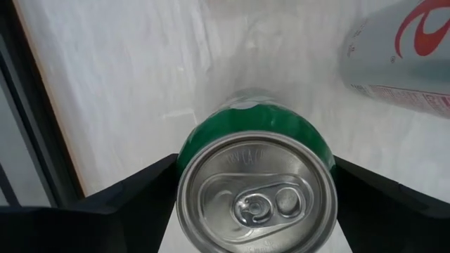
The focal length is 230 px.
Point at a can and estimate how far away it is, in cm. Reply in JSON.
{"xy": [256, 199], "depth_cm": 8.0}
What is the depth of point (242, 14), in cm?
16.3
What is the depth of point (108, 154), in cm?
20.5
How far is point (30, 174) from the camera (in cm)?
20.0
